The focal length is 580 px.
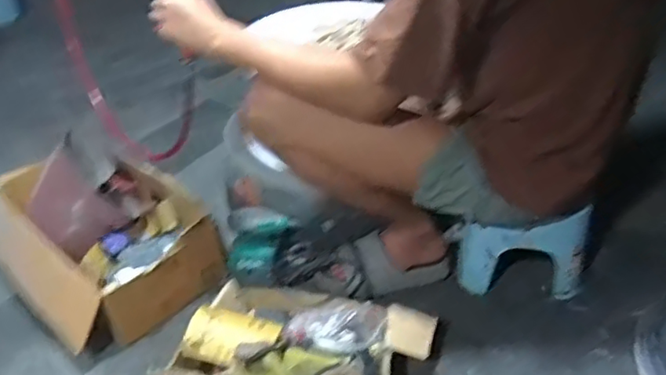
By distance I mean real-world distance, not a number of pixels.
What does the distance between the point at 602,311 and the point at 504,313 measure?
0.576ft

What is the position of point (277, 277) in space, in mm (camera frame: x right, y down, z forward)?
(-112, 181, 1162)

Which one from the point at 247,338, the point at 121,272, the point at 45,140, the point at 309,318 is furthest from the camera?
the point at 45,140

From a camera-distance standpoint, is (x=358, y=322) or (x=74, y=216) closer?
(x=358, y=322)

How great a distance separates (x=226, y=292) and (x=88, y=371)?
0.885 feet

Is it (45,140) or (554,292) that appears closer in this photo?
(554,292)

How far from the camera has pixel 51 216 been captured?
1.171m

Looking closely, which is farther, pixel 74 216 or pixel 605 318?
pixel 74 216

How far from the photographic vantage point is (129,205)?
1.259 metres

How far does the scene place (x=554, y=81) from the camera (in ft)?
3.478

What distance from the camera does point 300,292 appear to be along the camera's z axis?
1079mm

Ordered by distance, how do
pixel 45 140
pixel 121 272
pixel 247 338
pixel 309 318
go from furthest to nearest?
pixel 45 140 → pixel 121 272 → pixel 309 318 → pixel 247 338

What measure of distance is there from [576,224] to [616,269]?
0.121m

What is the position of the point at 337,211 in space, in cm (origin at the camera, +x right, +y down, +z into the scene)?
(0.9, 4.6, 110.7)

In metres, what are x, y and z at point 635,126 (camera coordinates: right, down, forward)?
(0.810, -0.163, 1.530)

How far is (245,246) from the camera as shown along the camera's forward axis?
1.184 metres

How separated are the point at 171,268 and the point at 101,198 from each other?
0.698ft

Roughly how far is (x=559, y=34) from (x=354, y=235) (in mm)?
517

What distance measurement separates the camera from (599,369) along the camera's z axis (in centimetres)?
98.7

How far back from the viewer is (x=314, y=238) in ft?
3.725

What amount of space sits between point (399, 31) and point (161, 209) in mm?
730

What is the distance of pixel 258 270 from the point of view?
1162 millimetres

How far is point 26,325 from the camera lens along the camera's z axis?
1087mm
